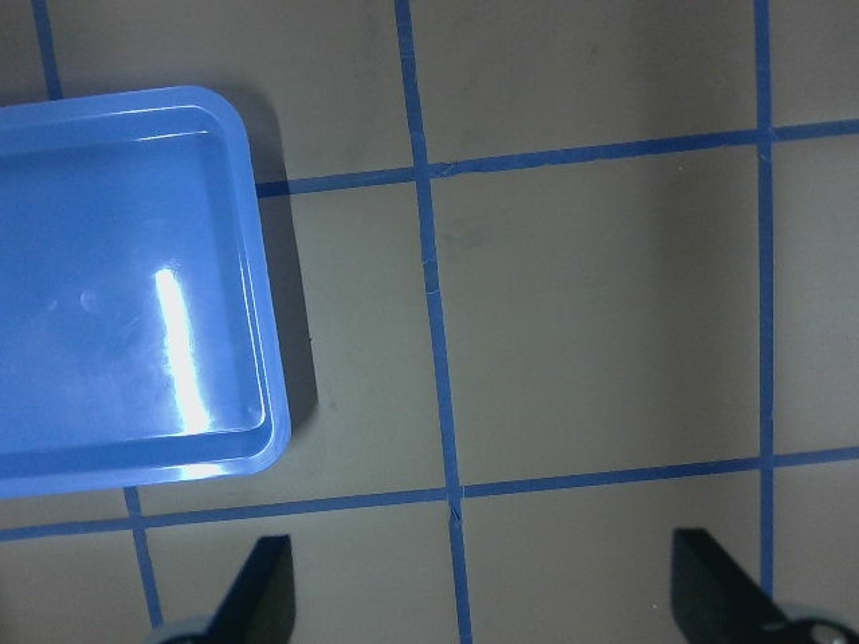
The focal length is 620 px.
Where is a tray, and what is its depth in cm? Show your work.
Pixel: (141, 372)
Endpoints: (107, 95), (147, 482)
Apparent size = √((147 - 107)² + (482 - 95)²) = 389 px
Physical size ≈ 26.5 cm
Depth = focal length × physical size / apparent size = 620 × 26.5 / 389 = 42.2 cm
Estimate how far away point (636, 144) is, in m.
0.43
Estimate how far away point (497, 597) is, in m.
0.50
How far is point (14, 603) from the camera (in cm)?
49.7
